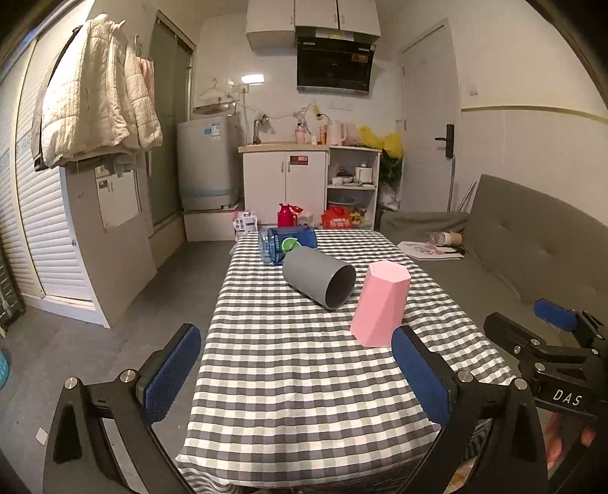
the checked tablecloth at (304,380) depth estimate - 0.228 m
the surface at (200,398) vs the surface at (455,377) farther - the surface at (200,398)
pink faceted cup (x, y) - (381,304)
